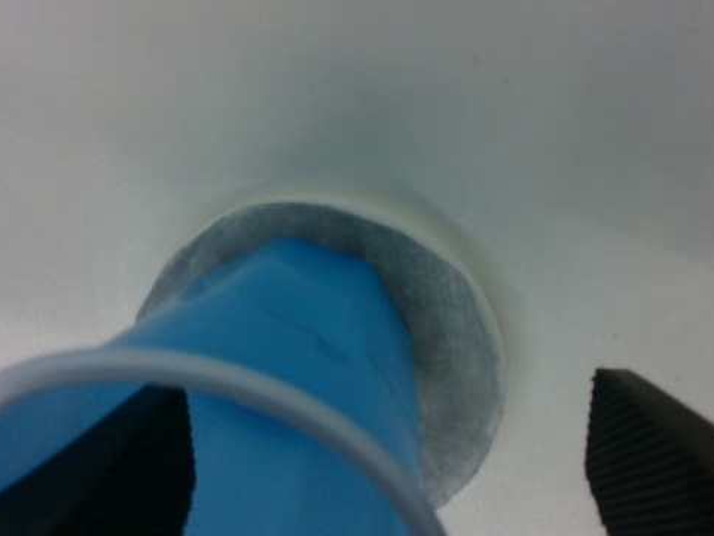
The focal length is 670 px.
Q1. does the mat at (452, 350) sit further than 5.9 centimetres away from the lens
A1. yes

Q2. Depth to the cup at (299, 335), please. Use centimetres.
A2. 14.0 centimetres

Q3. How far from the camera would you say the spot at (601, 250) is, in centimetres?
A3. 13.6 centimetres

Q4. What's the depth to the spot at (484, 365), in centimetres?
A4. 14.5 centimetres

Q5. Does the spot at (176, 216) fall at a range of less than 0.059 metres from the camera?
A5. no

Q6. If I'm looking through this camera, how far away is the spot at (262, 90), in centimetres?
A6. 13.3 centimetres

